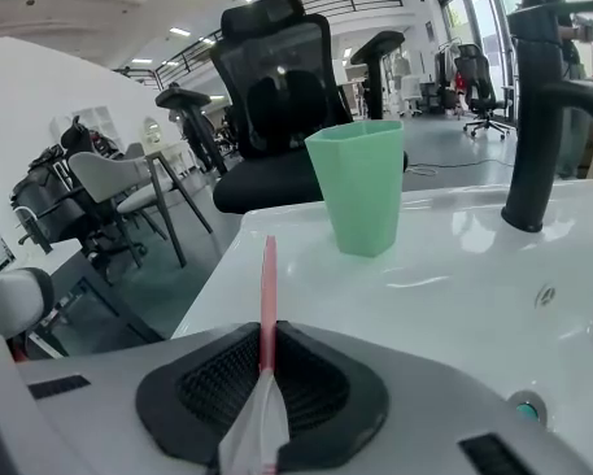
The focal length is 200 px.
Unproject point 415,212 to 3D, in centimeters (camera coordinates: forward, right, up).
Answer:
(17.5, 11.4, 2.3)

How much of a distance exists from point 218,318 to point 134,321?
79.6 centimetres

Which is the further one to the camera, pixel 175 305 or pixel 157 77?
pixel 157 77

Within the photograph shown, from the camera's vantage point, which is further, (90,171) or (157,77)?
(157,77)

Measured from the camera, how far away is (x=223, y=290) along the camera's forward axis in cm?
15.5

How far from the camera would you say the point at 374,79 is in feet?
1.544

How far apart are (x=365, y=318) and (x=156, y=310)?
38.01 inches

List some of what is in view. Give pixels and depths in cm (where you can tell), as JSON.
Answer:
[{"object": "pink toothbrush", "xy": [269, 282]}, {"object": "sink counter", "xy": [287, 245], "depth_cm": 18.2}, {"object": "green cup", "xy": [362, 184], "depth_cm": 11.5}, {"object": "faucet", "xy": [535, 126]}]

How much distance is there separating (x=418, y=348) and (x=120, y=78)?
15.972 ft

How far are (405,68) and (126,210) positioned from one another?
227.04 inches

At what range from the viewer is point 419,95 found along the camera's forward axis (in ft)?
11.272

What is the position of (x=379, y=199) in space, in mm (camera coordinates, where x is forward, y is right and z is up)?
(121, 53, 24)

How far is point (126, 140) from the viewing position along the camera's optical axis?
2.374 metres

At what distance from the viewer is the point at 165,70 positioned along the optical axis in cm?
360.1

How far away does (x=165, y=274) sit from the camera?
953 mm

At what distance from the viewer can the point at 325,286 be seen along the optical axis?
140 mm

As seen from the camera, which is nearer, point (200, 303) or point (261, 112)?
point (200, 303)

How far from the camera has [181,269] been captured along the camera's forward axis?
967mm
